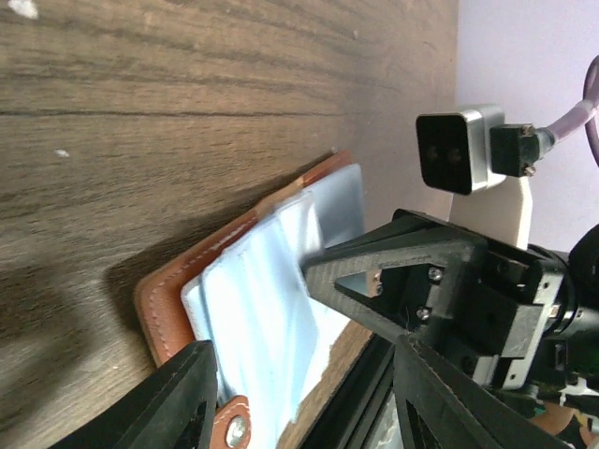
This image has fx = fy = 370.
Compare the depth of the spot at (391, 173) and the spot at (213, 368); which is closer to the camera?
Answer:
the spot at (213, 368)
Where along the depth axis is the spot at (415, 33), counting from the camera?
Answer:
roughly 352 millimetres
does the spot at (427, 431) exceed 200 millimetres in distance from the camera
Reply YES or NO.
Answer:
NO
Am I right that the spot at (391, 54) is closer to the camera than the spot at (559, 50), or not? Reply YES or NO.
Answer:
YES
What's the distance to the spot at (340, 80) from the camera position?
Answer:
roughly 214 millimetres
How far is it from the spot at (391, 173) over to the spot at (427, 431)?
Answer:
roughly 265 millimetres
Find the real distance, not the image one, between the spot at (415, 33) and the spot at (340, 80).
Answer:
roughly 192 millimetres
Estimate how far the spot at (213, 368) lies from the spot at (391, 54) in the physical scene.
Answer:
roughly 285 millimetres
